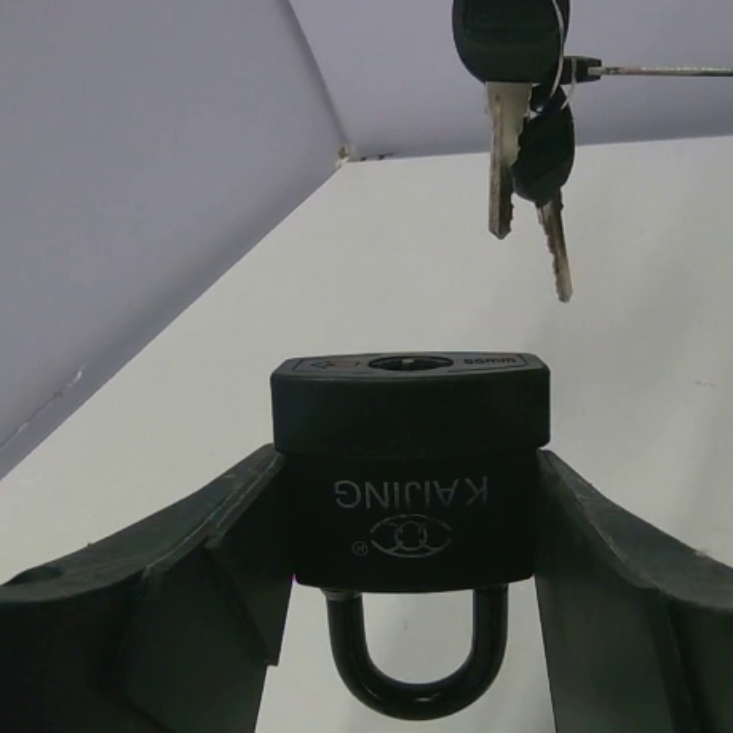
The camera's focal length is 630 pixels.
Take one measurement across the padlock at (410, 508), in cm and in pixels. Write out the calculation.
Physical size ≈ 8.4 cm
Edge pixels: (410, 355), (410, 717)
Apparent size = 717 − 355 = 362 px
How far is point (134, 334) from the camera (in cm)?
61.8
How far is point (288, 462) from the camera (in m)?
0.128
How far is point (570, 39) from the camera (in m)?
0.609
